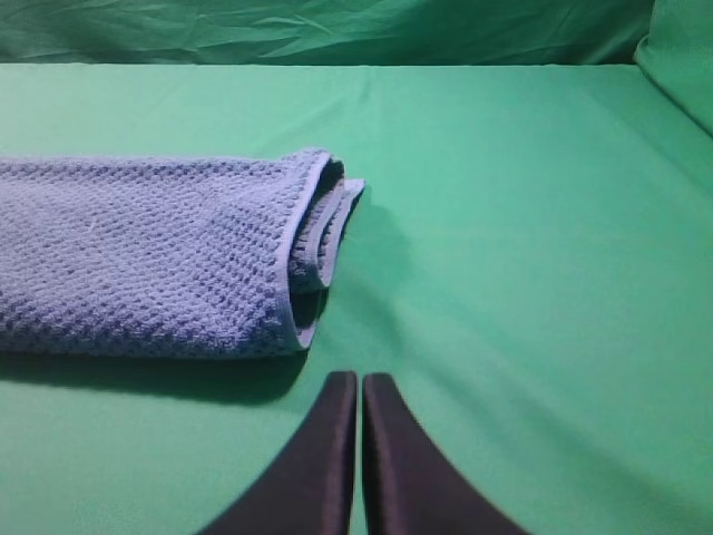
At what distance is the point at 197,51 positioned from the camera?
830mm

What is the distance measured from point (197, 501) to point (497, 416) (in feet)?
0.435

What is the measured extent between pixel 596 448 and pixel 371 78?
0.507m

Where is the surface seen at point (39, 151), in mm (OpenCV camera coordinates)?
(-257, -114, 575)

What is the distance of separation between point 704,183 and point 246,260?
0.347 m

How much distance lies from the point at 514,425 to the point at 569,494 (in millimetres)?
39

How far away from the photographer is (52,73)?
75.5 centimetres

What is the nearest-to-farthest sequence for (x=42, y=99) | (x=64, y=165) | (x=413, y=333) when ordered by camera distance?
(x=413, y=333) → (x=64, y=165) → (x=42, y=99)

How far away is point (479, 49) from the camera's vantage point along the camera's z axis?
2.509 ft

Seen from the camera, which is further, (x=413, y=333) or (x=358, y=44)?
(x=358, y=44)

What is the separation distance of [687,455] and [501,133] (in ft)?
1.155

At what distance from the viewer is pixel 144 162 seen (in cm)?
46.9

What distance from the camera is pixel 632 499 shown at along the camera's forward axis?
0.869 ft

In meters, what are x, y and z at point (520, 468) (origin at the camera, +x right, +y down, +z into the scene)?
(0.072, 0.074, 0.278)

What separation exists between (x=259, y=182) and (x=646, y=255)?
9.47 inches

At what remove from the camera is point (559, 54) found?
29.80 inches

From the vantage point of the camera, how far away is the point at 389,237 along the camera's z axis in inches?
17.16

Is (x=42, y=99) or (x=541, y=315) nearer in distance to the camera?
(x=541, y=315)

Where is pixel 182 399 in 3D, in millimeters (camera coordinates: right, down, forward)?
(-76, 52, 316)

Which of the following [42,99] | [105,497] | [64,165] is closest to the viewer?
[105,497]

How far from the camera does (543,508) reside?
0.262 meters

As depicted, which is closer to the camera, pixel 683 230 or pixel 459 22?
pixel 683 230

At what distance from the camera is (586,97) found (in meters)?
0.633
